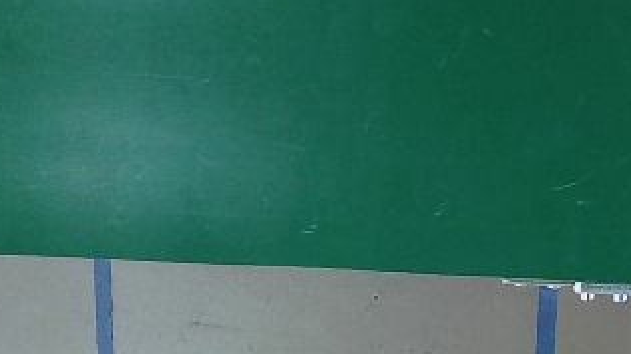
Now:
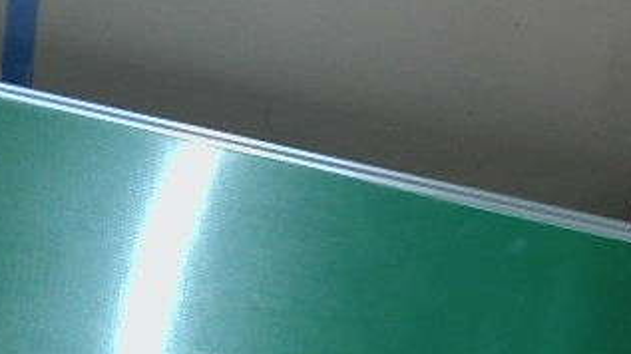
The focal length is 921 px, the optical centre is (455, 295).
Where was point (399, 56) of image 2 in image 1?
out of view
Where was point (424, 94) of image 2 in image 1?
out of view
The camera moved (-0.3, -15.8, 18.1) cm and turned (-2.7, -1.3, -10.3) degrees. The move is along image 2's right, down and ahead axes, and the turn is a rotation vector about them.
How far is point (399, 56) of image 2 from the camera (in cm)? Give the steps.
Match in image 1: out of view, so can't triangulate
Depth ≈ 27.1 cm
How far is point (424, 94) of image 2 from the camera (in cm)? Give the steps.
Match in image 1: out of view, so can't triangulate
Depth ≈ 27.3 cm
